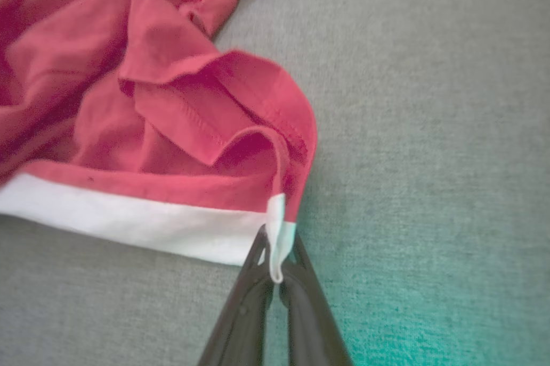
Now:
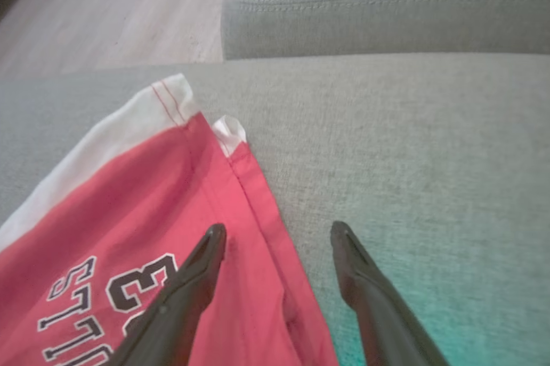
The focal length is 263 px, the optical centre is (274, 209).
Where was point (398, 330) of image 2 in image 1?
on the gripper
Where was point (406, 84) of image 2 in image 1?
out of view
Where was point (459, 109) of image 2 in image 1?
out of view
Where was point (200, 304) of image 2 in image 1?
on the gripper
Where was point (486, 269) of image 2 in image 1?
out of view
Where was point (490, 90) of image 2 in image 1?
out of view
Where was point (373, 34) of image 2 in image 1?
out of view
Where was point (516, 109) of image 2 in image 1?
out of view
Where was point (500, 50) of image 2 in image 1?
out of view
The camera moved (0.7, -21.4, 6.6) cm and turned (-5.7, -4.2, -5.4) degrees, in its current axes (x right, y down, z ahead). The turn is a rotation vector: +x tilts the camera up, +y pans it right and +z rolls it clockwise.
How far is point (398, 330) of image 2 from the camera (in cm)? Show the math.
Match in image 1: it moves with the camera, so can't triangulate
Depth by eye ≈ 6.3 cm
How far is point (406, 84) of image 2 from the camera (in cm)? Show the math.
Match in image 1: out of view, so can't triangulate
Depth by eye ≈ 14.6 cm
